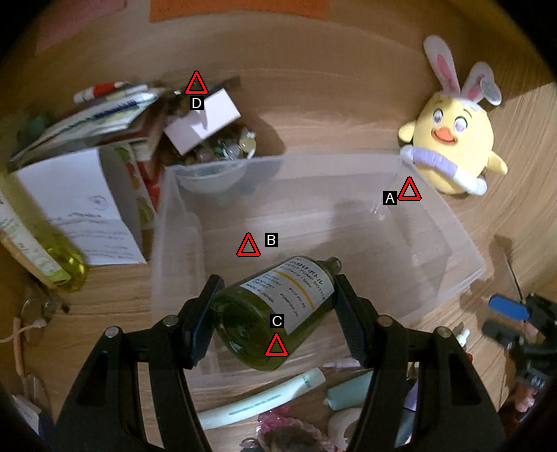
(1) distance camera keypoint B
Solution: Keypoint B is at a depth of 0.212 metres.
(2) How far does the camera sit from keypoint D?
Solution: The depth of keypoint D is 0.171 metres.
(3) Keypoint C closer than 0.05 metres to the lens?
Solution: No
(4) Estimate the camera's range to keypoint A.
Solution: The camera depth at keypoint A is 0.217 metres.
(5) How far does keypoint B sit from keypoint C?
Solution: The estimated distance from keypoint B to keypoint C is 0.141 metres.
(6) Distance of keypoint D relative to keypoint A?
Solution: A string stretched from keypoint A to keypoint D would measure 0.264 metres.
